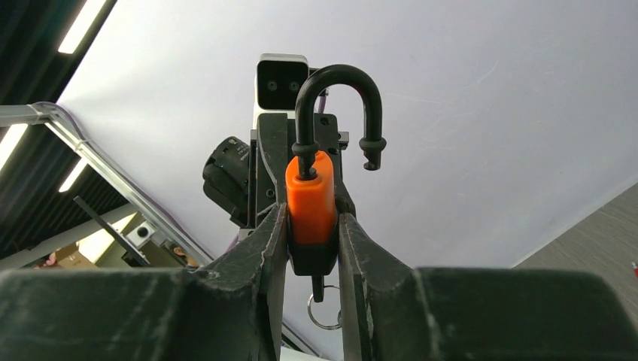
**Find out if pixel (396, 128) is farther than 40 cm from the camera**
yes

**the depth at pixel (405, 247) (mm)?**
715 mm

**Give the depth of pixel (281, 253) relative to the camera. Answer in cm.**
10.4 cm

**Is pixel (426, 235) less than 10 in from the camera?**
no

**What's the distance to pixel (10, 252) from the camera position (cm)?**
338.2 cm

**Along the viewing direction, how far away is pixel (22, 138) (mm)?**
2463 mm

